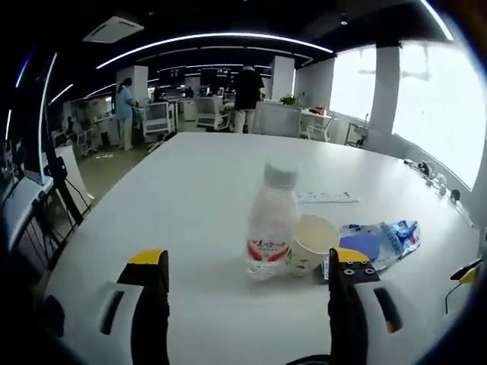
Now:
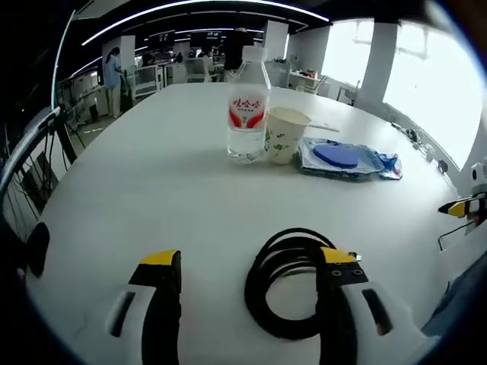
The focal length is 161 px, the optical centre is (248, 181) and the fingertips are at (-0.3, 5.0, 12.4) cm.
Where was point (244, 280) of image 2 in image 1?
out of view
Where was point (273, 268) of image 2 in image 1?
out of view
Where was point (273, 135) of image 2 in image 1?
[296, 257]
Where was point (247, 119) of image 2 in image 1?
[269, 255]
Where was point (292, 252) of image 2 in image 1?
out of view
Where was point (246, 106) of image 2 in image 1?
[269, 246]
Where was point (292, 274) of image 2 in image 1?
out of view
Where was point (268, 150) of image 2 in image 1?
[289, 264]
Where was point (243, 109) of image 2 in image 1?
[265, 248]
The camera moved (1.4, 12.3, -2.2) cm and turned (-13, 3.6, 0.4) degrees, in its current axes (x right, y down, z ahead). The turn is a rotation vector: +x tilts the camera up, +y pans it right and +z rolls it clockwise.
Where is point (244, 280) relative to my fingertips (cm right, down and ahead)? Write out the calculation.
Same point in image 1: out of view, so can't triangulate
Depth ≈ 13.1 cm
Right of the camera ≈ -0.4 cm
Down from the camera ≈ 9.3 cm
From the fingertips = (right, down, depth) − fingertips = (-0.4, 9.3, 13.1) − (-0.3, 5.0, 12.4) = (-0.1, 4.3, 0.7) cm
Is that point where the fingertips would close? no
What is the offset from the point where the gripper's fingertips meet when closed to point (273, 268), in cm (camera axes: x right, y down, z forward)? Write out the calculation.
Same point in image 1: out of view, so can't triangulate
Depth ≈ 13.6 cm
Right of the camera ≈ 2.3 cm
Down from the camera ≈ 8.3 cm
From the fingertips = (right, down, depth) − fingertips = (2.3, 8.3, 13.6) − (-0.3, 5.0, 12.4) = (2.6, 3.3, 1.2) cm
Is that point where the fingertips would close? no
